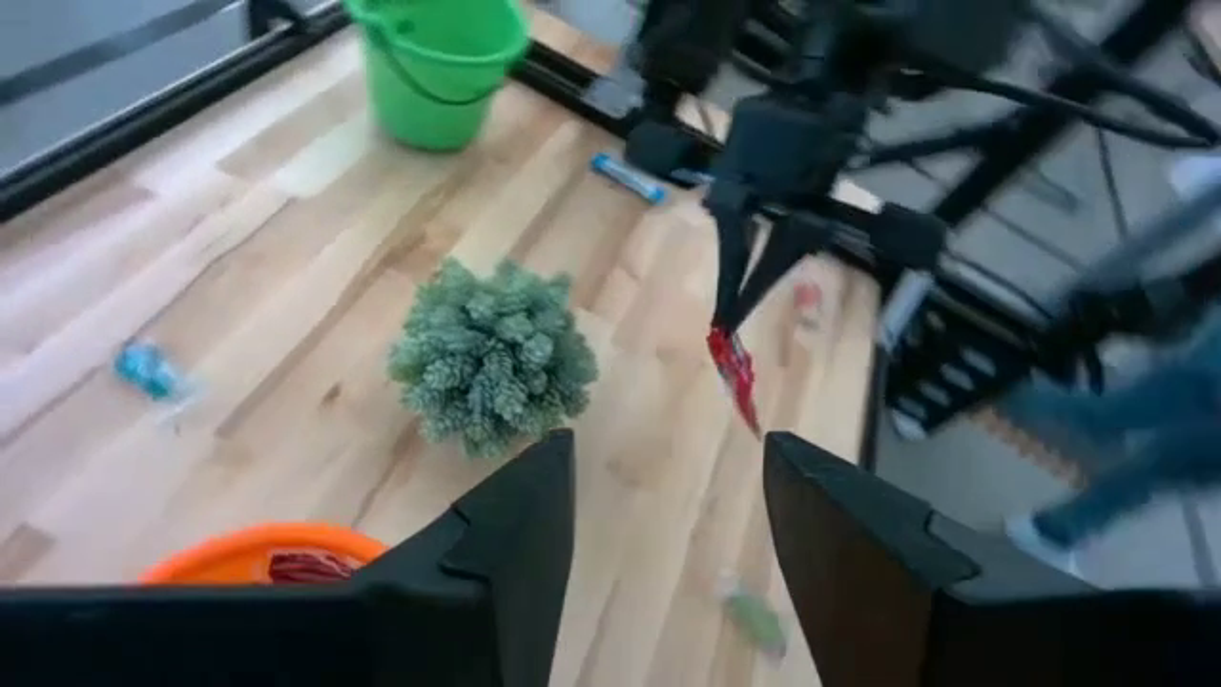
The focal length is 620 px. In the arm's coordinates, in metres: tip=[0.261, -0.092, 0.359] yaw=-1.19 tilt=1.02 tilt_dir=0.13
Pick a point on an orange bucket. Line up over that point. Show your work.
Orange bucket: at (294, 552)
Going straight down, the gripper lands: below the picture
Gap right in the picture: about -0.082 m
Gap up in the picture: about 0.047 m
Picture right, in the arm's axes = (cos(yaw), sin(yaw)) = (cos(-1.19), sin(-1.19)) = (0.372, -0.928)
Picture up, in the arm's axes = (-sin(yaw), cos(yaw)) = (0.928, 0.372)
Move = gap right * picture right + gap up * picture up = -0.082 * (0.372, -0.928) + 0.047 * (0.928, 0.372) = (0.013, 0.094) m
Goal = tip + move = (0.261, -0.092) + (0.013, 0.094) = (0.274, 0.002) m
Distance to move = sqrt(0.013^2 + 0.094^2) = 0.095 m
Lined up to begin with (within 0.02 m)? 0.095 >= 0.02, so no
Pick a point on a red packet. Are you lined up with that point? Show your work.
Red packet: at (731, 355)
Going straight down, the gripper lands: below the picture
Gap right in the picture: about 0.136 m
Gap up in the picture: about 0.175 m
Picture right, in the arm's axes = (cos(yaw), sin(yaw)) = (cos(-1.19), sin(-1.19)) = (0.372, -0.928)
Picture up, in the arm's axes = (-sin(yaw), cos(yaw)) = (0.928, 0.372)
Move = gap right * picture right + gap up * picture up = 0.136 * (0.372, -0.928) + 0.175 * (0.928, 0.372) = (0.213, -0.061) m
Goal = tip + move = (0.261, -0.092) + (0.213, -0.061) = (0.474, -0.153) m
Distance to move = sqrt(0.213^2 + (-0.061)^2) = 0.222 m
Lined up (within 0.02 m)? 0.222 >= 0.02, so no
